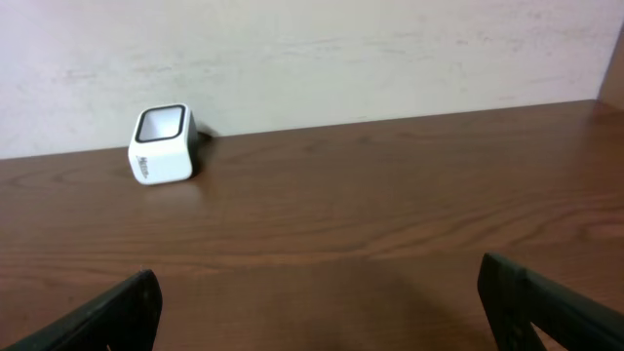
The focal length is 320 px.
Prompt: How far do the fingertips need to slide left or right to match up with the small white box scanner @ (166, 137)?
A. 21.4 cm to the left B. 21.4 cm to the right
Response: A. 21.4 cm to the left

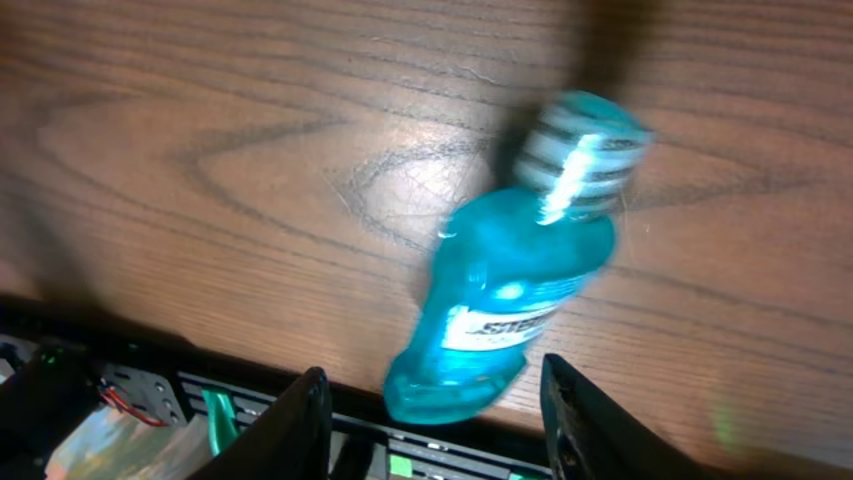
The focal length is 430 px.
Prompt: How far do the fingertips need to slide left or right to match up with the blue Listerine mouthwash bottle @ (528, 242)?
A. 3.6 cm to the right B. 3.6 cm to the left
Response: A. 3.6 cm to the right

